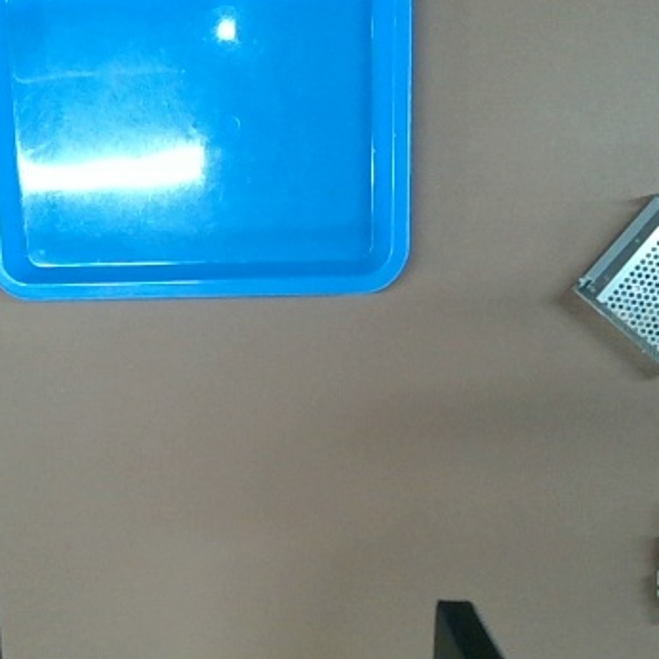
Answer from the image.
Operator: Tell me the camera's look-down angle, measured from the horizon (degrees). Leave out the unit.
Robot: 80
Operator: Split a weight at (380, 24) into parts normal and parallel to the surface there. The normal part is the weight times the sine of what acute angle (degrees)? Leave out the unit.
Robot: 36
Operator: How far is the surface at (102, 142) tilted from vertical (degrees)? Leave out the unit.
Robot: 90
